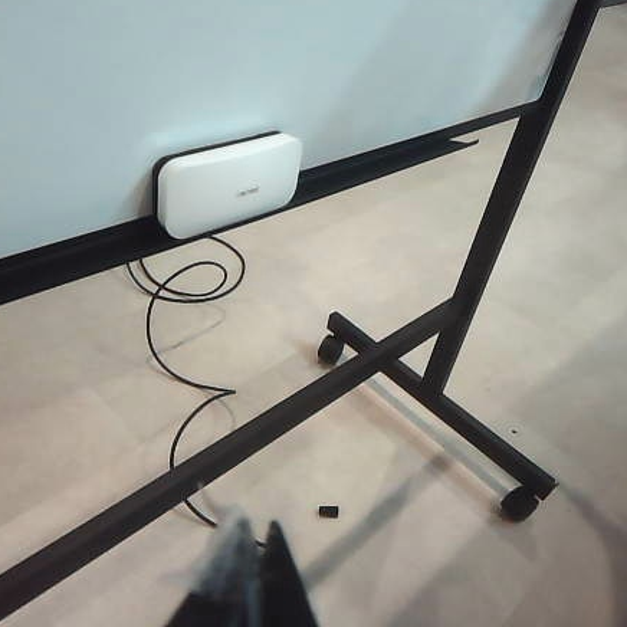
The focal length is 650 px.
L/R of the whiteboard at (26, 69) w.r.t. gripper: Left.
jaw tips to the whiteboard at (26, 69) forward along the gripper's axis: 12.3 in.
